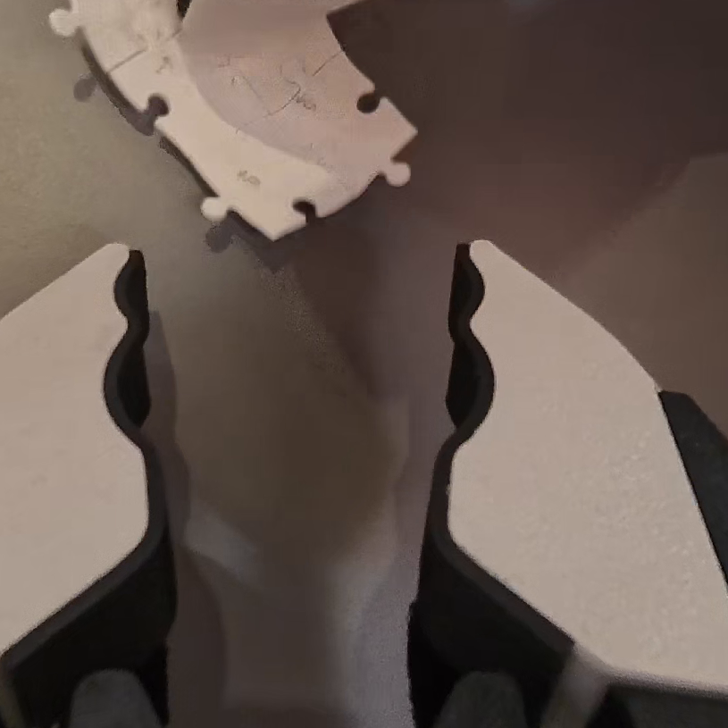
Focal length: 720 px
Of the surface at (482, 452) and the surface at (342, 24), the one nearer the lens is the surface at (482, 452).
The surface at (184, 655) is farther from the camera than the surface at (71, 698) by 8.8cm.
From the surface at (482, 452) to the surface at (184, 655) it is 10.2cm.
